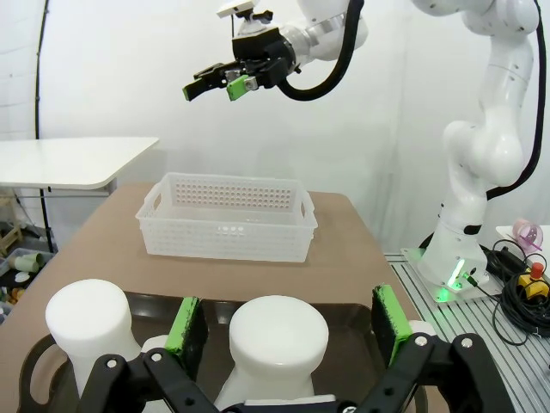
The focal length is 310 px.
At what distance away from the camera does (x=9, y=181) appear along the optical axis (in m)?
0.705

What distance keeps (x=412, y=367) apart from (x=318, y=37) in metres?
0.520

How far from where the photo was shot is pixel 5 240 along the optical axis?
1558mm

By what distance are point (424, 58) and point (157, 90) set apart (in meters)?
1.245

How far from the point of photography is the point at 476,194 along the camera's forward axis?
1.952ft

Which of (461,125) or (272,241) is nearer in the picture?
(272,241)

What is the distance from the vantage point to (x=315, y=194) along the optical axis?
791 mm

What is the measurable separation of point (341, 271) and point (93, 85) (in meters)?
1.444

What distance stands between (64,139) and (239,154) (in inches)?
33.19

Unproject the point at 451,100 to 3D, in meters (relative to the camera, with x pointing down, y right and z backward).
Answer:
(-0.533, 0.858, -1.276)

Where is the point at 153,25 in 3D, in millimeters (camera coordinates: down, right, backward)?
(-836, -548, -1163)

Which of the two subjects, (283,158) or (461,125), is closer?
(461,125)

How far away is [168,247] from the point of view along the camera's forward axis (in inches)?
18.84

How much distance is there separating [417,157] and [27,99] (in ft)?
6.869

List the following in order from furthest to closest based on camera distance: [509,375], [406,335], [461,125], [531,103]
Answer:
1. [531,103]
2. [461,125]
3. [509,375]
4. [406,335]

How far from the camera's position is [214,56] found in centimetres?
123.4

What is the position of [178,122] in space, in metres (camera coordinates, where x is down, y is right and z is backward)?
(-0.404, -0.443, -1.354)

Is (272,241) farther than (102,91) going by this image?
No

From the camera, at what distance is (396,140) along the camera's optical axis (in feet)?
4.552

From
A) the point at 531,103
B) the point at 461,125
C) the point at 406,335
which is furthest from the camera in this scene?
the point at 531,103

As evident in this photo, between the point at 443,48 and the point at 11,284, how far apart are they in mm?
2587

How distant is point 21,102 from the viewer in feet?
4.100

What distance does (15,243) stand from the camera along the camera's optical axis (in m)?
1.732
